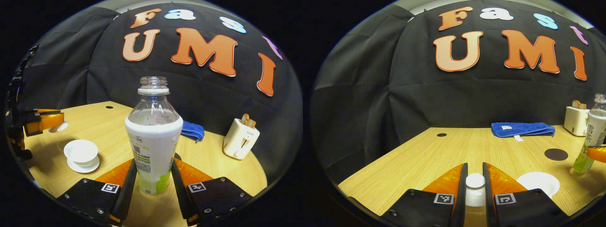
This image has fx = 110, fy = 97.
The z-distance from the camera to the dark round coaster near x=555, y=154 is 9.8 in.
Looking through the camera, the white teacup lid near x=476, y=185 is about 3.4 in away.
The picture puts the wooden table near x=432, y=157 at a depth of 14.7 in.
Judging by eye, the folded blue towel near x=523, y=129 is 20.0 in from the camera.
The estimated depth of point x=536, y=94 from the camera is 19.7 in.
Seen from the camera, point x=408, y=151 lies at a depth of 16.0 in.
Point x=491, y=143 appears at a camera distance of 18.4 in.
